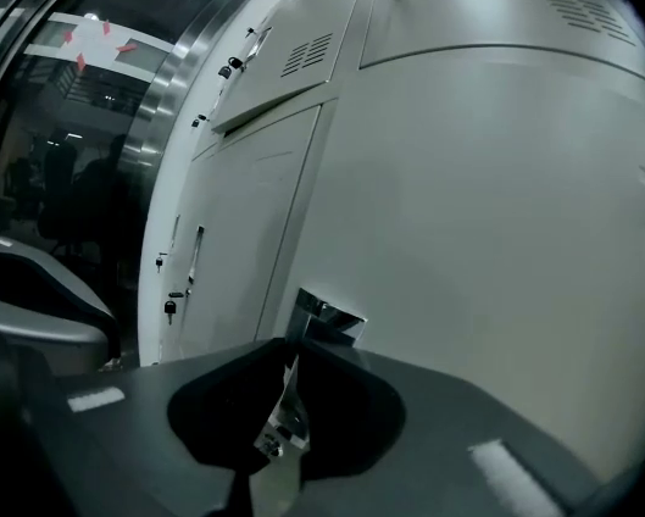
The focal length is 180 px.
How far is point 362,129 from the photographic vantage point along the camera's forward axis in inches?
4.63

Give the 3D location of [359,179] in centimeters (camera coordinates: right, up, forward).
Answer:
(2.5, 5.2, 11.6)

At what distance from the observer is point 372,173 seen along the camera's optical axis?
11.3cm

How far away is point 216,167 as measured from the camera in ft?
0.92

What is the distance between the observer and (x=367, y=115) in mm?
117

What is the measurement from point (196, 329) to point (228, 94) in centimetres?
45.1

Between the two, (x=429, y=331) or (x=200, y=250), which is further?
(x=200, y=250)

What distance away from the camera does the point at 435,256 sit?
0.261 feet

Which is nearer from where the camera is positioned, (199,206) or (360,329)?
(360,329)

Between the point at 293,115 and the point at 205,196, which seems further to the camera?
the point at 205,196

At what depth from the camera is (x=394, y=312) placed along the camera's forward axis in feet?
0.34

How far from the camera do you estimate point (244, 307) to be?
0.17 metres

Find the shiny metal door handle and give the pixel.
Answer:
(326, 315)

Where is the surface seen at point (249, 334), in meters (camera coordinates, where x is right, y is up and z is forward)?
(-0.068, -0.073, 0.158)

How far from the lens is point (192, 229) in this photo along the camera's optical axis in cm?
31.8

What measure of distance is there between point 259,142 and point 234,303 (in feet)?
0.64

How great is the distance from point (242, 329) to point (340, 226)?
13.9 cm

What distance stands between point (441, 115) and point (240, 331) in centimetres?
23.2
